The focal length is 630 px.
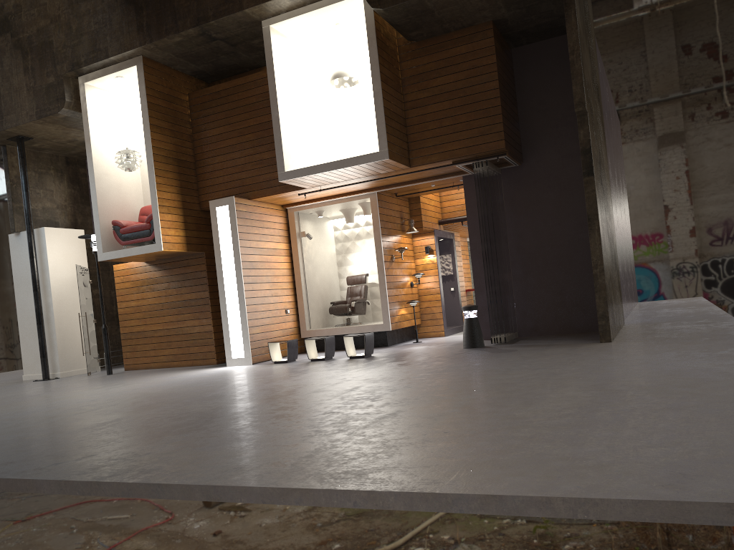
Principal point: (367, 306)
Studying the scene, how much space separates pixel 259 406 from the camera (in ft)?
20.5

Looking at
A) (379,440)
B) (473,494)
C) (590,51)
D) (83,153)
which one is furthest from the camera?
(83,153)

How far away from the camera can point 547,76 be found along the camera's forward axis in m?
10.9

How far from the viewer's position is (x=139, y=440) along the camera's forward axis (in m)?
5.10

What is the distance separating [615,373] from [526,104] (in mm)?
6625

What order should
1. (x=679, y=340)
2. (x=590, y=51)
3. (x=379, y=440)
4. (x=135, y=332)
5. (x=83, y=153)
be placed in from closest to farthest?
(x=379, y=440)
(x=679, y=340)
(x=590, y=51)
(x=135, y=332)
(x=83, y=153)

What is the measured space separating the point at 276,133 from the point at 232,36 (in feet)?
6.72

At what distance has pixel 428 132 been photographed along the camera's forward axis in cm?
1040

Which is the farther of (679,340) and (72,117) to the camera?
(72,117)

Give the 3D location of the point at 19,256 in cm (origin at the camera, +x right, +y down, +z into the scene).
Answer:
(-751, -108, 1374)

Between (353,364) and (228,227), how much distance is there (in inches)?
151

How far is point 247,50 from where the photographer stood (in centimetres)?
1166

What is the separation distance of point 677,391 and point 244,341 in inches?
322

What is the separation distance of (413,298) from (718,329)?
606 centimetres

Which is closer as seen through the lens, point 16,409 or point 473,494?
point 473,494

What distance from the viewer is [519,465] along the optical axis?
3.24 meters

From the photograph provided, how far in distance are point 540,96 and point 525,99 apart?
26 centimetres

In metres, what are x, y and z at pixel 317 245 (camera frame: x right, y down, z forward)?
(-1.08, -1.32, 13.76)

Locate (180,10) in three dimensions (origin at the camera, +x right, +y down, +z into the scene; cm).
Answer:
(-311, -497, 1063)

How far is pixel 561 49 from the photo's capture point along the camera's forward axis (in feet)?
35.4

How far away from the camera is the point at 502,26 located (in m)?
10.1

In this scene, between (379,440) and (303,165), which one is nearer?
(379,440)

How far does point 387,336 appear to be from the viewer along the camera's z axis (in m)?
12.5
